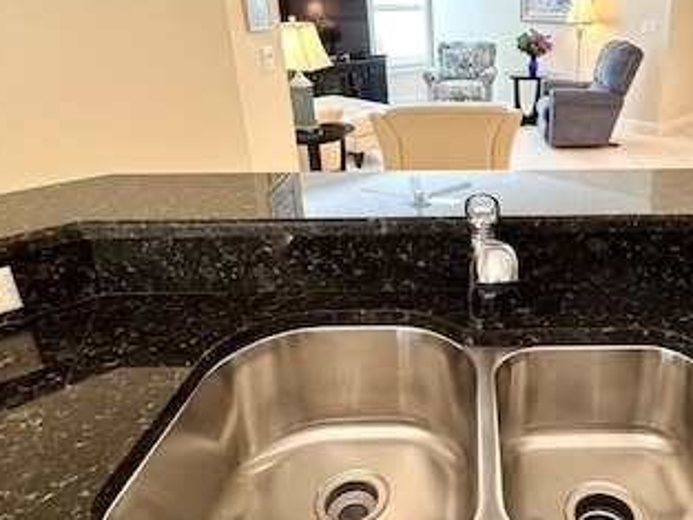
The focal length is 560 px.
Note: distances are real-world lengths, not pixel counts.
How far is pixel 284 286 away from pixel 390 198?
10.4 inches

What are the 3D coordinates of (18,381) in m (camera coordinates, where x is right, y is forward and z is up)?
(-0.43, 0.92, -0.16)

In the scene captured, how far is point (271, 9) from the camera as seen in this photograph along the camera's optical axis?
3.10 m

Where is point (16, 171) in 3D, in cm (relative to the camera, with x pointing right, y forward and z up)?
(-117, 246, 35)

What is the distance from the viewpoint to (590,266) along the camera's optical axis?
94 cm

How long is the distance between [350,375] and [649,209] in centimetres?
61

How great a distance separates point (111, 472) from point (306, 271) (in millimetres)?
441

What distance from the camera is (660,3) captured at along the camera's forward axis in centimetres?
485

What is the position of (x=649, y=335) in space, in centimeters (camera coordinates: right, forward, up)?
(48, 80, -12)

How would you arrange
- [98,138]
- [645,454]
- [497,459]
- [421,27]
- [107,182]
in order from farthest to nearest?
[421,27] → [98,138] → [107,182] → [645,454] → [497,459]

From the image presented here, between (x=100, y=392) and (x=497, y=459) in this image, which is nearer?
(x=497, y=459)

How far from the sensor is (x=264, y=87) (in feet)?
9.84

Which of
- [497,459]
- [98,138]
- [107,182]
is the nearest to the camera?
[497,459]

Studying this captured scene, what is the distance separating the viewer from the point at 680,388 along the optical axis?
788 mm

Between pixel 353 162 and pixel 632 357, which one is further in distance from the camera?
pixel 353 162

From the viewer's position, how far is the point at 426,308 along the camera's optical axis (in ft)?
3.17

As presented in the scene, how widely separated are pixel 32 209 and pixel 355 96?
600 cm

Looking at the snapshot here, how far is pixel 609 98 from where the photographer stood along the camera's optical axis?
4595 millimetres

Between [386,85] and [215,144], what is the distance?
184 inches

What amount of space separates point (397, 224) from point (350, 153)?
13.2 ft

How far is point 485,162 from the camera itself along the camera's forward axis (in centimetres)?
265

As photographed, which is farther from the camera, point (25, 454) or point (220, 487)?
point (220, 487)

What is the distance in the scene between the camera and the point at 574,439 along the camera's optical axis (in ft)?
2.93
